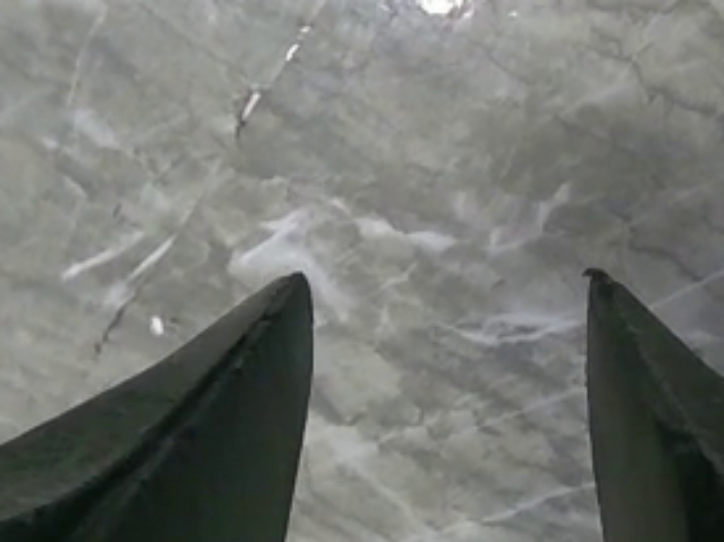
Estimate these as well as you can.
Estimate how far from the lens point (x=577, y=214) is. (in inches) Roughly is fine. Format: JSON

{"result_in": 7}

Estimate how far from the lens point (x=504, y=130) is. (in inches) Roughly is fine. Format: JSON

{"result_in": 7}

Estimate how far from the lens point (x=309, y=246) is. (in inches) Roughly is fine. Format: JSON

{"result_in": 8}

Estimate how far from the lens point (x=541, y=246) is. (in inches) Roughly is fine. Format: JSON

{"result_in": 7}

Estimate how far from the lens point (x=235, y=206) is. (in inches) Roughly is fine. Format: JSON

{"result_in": 8}

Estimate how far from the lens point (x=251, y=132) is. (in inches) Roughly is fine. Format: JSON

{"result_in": 8}

